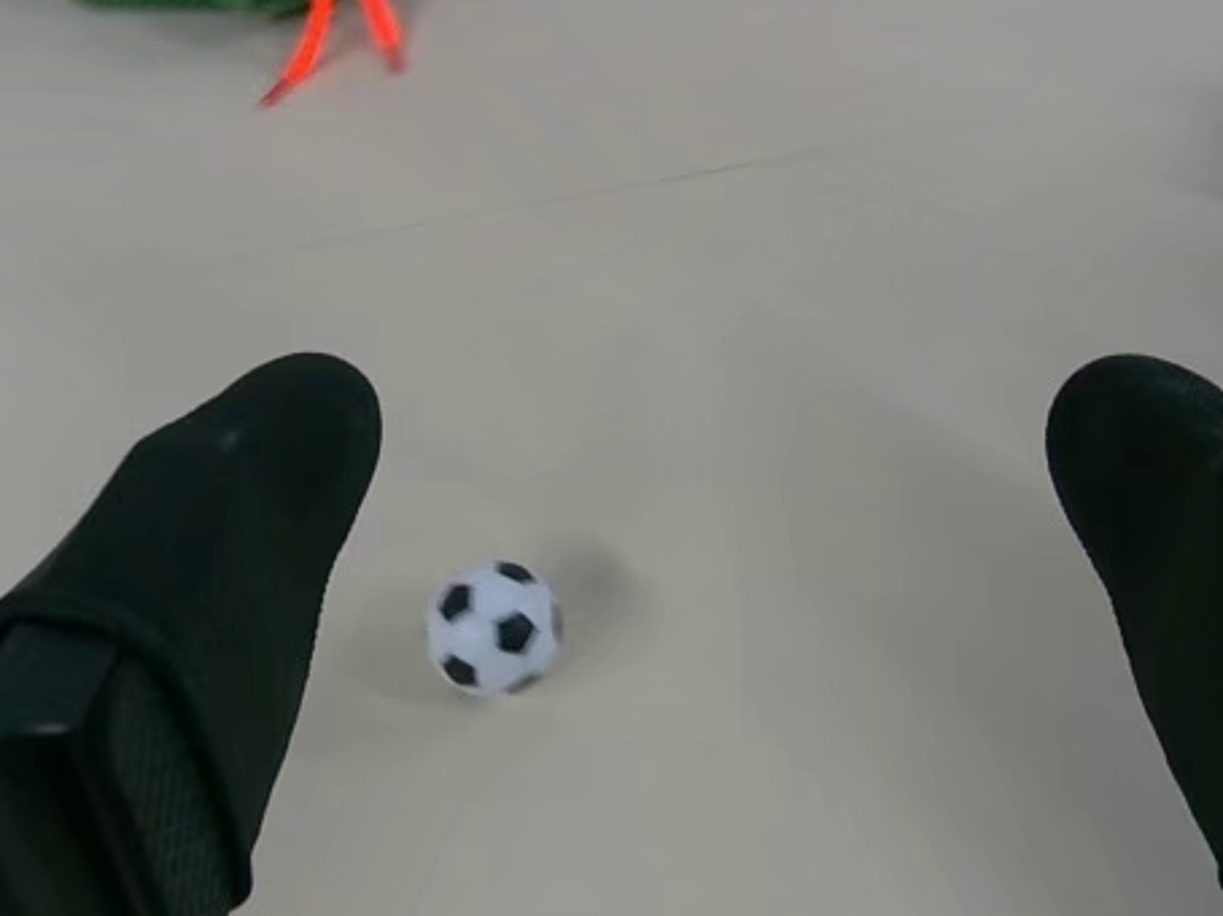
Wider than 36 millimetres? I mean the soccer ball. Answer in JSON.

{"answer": false}

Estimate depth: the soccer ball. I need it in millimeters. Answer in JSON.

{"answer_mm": 179}

